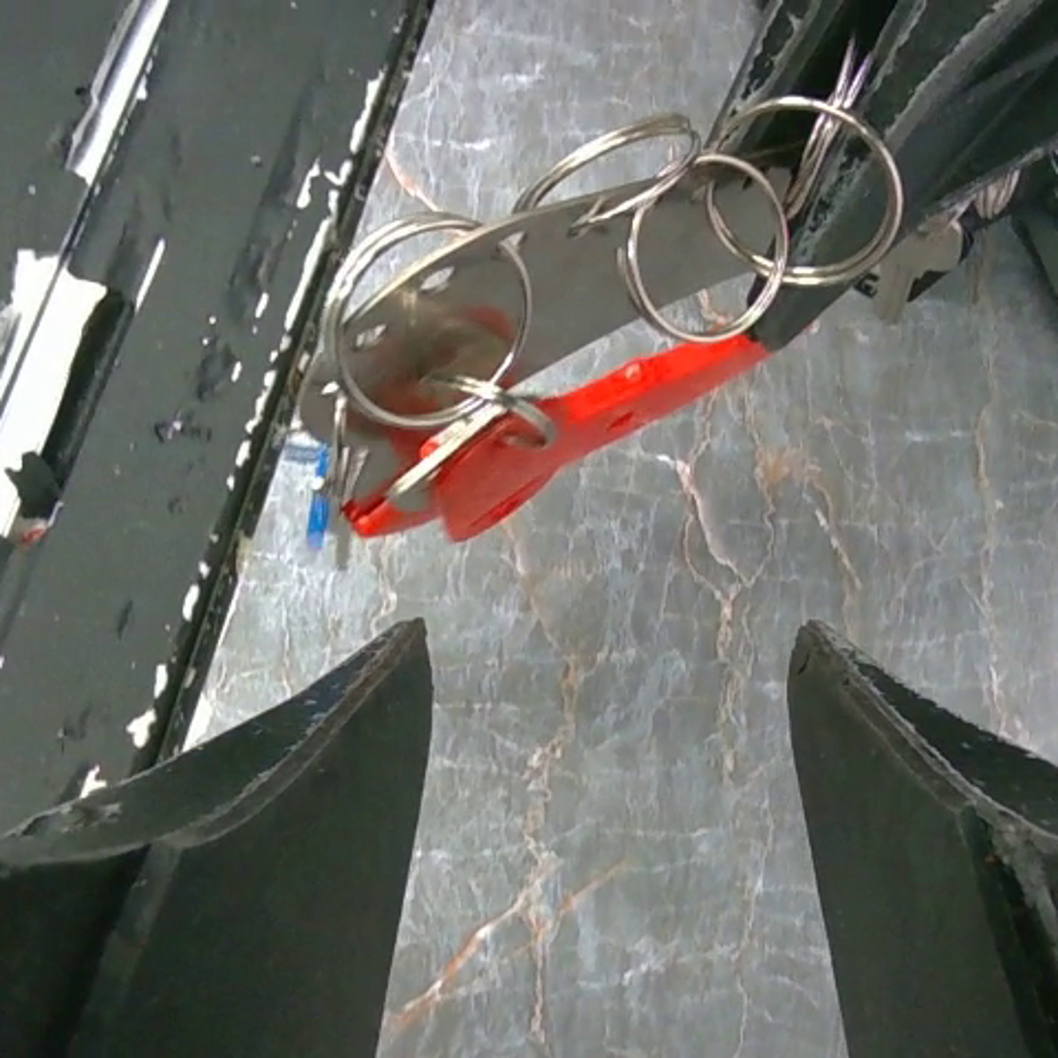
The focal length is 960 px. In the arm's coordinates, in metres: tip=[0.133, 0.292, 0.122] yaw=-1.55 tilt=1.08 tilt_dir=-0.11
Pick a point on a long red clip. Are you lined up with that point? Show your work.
Long red clip: pixel (503, 468)
Spot straight below the gripper: (514, 664)
Offset right in the image ≈ -0.015 m
Offset up in the image ≈ 0.030 m
Image right, in the arm's axes = (cos(yaw), sin(yaw)) = (cos(-1.55), sin(-1.55)) = (0.021, -1.000)
Image up, in the arm's axes = (-sin(yaw), cos(yaw)) = (1.000, 0.021)
Move = offset right * image right + offset up * image up = -0.015 * (0.021, -1.000) + 0.030 * (1.000, 0.021) = (0.030, 0.016) m
New position = tip + move = (0.133, 0.292) + (0.030, 0.016) = (0.163, 0.308) m
Distance to move = sqrt(0.030^2 + 0.016^2) = 0.034 m
Lined up (within 0.02 m)? 0.034 >= 0.02, so no
